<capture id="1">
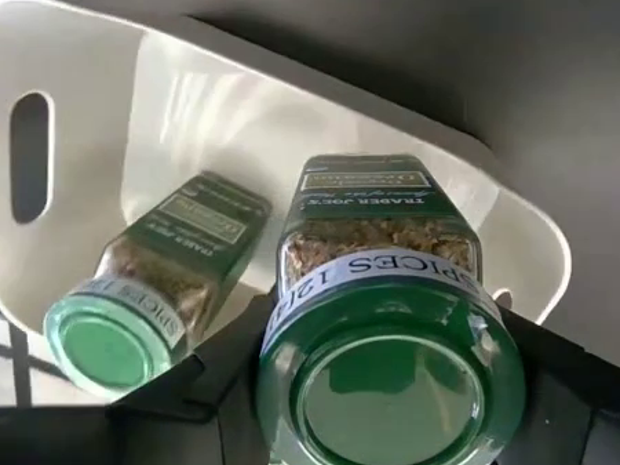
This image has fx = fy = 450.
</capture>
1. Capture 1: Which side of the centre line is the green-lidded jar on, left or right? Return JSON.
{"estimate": "left"}
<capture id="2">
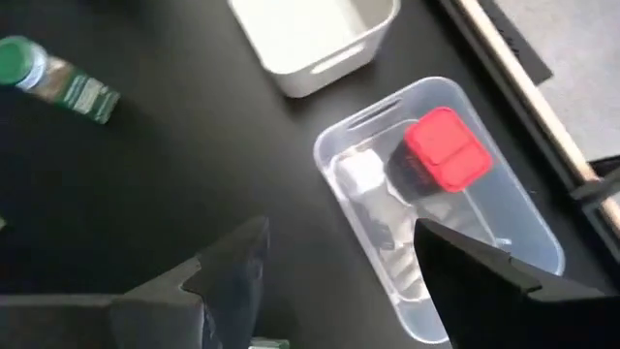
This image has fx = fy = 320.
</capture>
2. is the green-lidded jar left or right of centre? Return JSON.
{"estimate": "left"}
